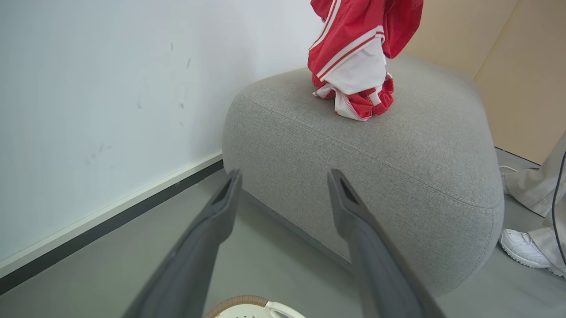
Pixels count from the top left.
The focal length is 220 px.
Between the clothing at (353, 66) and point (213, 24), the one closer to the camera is the clothing at (353, 66).
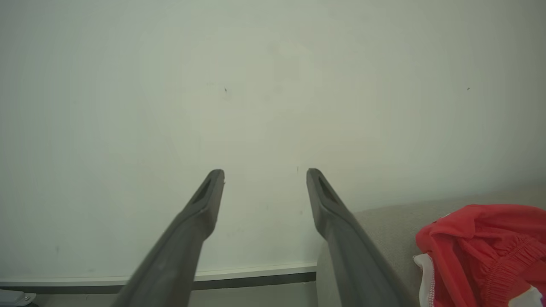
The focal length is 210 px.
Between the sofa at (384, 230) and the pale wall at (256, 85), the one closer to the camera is the sofa.
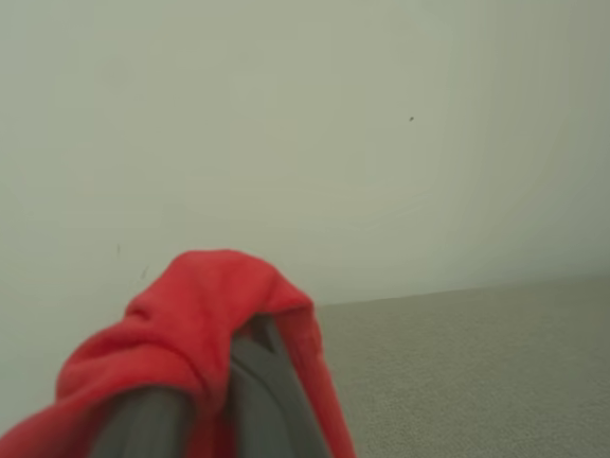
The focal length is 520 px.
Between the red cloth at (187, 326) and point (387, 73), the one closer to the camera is the red cloth at (187, 326).
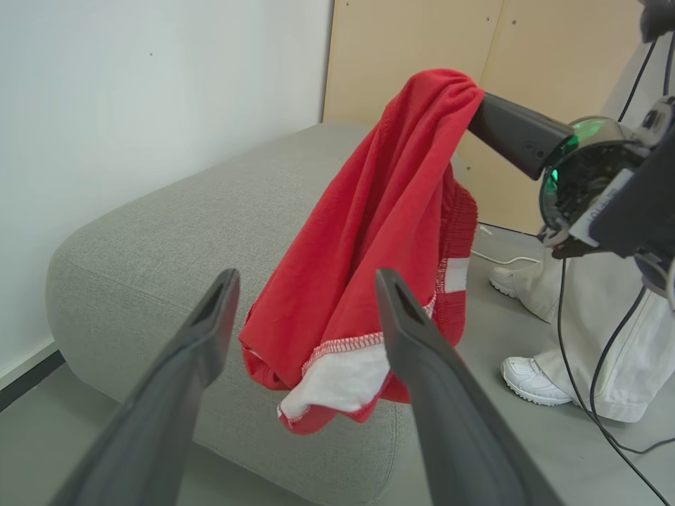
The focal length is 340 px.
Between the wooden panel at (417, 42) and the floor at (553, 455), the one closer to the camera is the floor.
